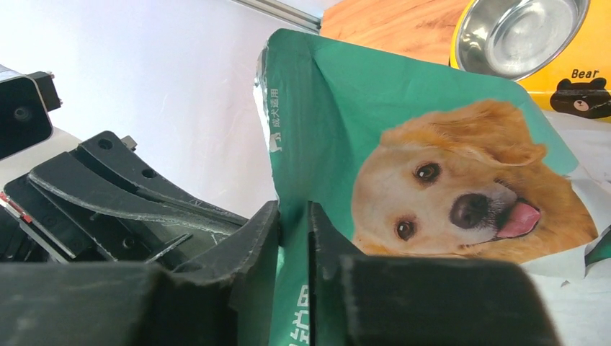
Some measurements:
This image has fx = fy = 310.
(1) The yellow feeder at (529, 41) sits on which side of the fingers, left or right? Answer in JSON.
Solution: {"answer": "right"}
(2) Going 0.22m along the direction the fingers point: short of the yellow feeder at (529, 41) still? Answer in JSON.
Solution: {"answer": true}
